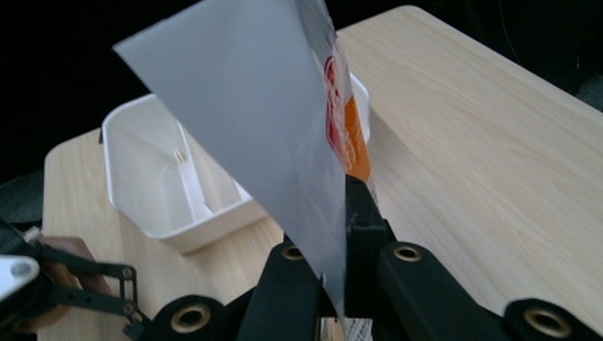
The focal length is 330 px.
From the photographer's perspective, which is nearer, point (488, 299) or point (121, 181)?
point (488, 299)

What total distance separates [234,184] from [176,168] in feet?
0.252

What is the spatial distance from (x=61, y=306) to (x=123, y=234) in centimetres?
13.9

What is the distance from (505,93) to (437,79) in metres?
0.080

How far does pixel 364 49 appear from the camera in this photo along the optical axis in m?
0.490

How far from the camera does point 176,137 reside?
0.374 metres

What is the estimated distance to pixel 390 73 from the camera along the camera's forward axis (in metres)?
0.448

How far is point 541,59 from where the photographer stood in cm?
119.7

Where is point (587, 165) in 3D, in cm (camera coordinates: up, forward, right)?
(0.5, 32.0, 27.8)

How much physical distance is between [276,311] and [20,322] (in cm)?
22.3

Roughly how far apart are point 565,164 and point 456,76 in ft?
0.543

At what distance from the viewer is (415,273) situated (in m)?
0.064

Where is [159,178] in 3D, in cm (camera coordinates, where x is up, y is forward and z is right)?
(-0.9, 37.2, -16.1)

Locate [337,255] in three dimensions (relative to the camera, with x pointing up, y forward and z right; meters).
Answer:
(-0.019, 0.076, 0.008)

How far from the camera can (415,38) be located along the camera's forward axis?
19.27 inches

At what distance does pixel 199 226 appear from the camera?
0.282 meters

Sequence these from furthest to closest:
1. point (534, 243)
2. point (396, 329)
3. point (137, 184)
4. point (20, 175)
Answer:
point (20, 175)
point (137, 184)
point (534, 243)
point (396, 329)

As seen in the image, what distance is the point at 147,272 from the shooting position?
12.44 inches

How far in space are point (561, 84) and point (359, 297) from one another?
4.959 ft

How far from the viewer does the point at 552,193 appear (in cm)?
30.8

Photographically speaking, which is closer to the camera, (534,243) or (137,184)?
(534,243)

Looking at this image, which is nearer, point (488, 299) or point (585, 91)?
point (488, 299)

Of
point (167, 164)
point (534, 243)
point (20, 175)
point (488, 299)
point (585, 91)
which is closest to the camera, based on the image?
point (488, 299)
